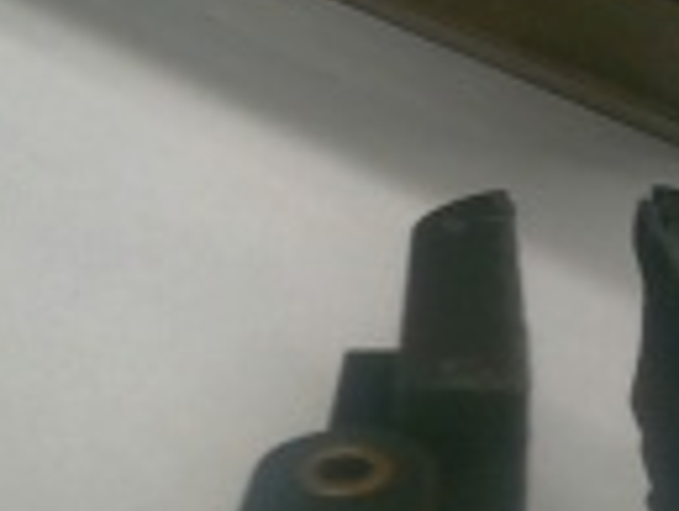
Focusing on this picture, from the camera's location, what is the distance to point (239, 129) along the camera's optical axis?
0.172 meters

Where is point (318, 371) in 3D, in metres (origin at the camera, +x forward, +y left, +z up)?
(0.153, 0.002, -0.015)

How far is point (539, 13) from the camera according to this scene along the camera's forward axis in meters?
0.146

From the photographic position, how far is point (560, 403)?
0.143m

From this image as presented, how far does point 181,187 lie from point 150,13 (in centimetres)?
3.3

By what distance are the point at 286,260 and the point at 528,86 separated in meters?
0.043

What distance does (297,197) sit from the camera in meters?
0.165

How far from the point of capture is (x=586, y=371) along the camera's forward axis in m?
0.144

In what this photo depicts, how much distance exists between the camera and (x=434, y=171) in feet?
0.530

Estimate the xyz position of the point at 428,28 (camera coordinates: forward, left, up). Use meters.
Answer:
(0.168, -0.014, 0.033)

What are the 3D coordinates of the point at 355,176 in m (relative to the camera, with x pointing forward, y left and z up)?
(0.164, -0.003, 0.011)

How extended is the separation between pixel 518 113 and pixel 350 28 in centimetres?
3.1

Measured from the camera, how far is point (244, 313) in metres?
0.159

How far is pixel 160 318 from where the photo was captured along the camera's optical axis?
0.162 metres

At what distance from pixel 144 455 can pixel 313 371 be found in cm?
2.5

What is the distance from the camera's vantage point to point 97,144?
6.96 inches
